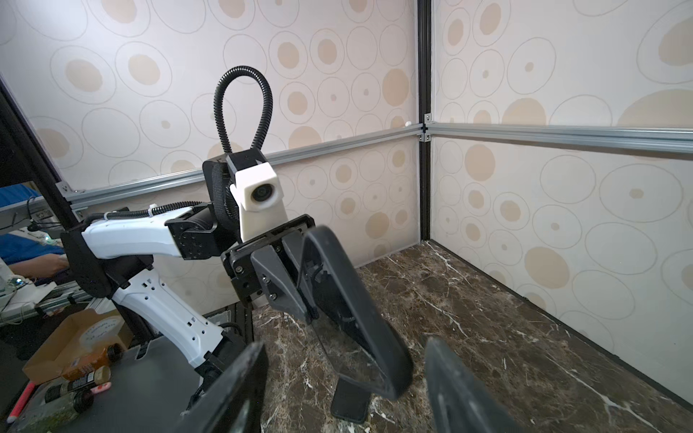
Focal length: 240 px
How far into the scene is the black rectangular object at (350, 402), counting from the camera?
It's 49.7 centimetres away.
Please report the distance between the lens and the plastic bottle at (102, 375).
That's 60.4 centimetres.
